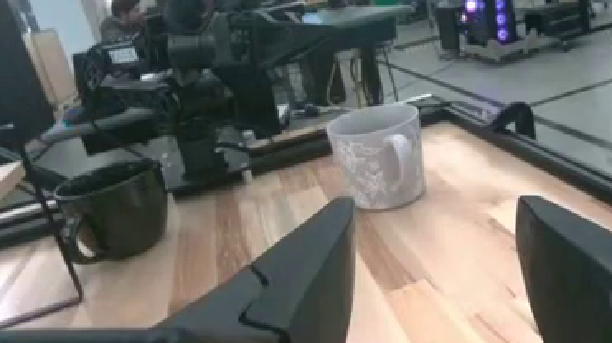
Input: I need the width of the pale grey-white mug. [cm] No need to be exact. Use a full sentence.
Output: From the image, the width of the pale grey-white mug is estimated at 9 cm.
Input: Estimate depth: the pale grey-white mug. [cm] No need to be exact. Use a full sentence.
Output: Seen from the camera, the pale grey-white mug lies at a depth of 54 cm.
